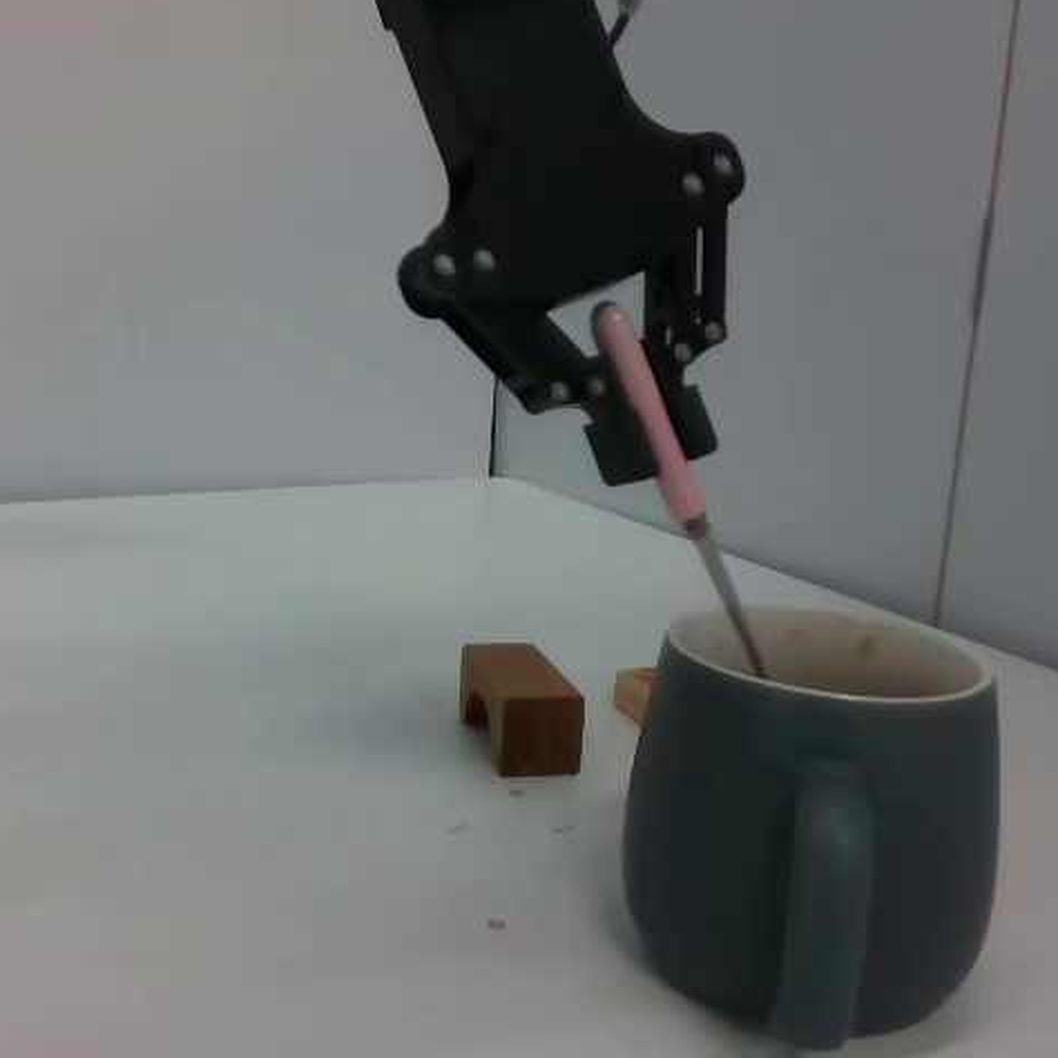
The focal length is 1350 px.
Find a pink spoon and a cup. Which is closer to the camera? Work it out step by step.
Pink spoon: at (652, 427), depth ≈ 35.6 cm
Cup: at (737, 878), depth ≈ 32.0 cm
Comparison: 32.0 < 35.6
Closer to the camera: cup
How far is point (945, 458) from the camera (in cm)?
69.1
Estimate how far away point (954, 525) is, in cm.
69.1
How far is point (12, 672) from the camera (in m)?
0.555
